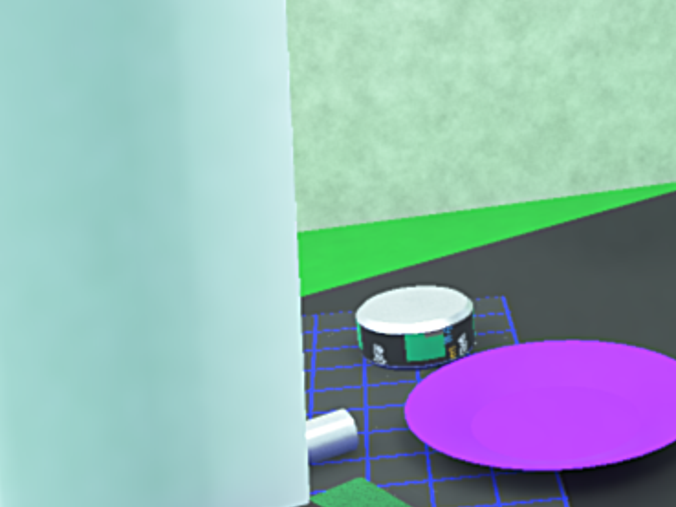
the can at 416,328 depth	38.1 inches
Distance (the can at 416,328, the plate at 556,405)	4.9 inches
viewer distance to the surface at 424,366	38.3 inches
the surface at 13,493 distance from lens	13.1 inches
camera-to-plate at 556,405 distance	35.1 inches
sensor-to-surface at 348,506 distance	28.8 inches
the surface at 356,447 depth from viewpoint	34.0 inches
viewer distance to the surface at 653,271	44.1 inches
